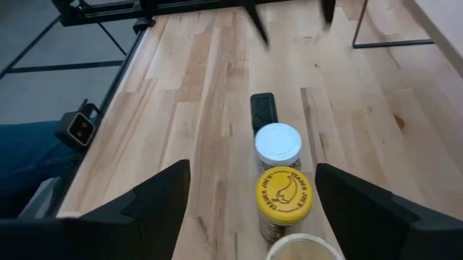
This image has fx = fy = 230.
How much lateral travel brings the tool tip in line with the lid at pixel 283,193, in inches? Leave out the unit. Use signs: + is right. 1.3
